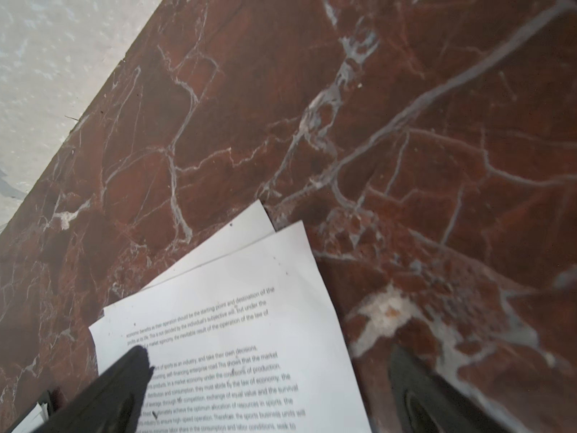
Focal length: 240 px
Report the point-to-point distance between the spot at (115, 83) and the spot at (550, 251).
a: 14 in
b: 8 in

a

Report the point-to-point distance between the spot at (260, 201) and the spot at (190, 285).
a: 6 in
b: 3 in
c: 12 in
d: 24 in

b

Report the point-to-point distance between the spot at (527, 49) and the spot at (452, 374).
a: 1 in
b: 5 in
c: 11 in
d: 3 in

b

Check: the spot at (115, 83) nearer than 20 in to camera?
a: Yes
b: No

a

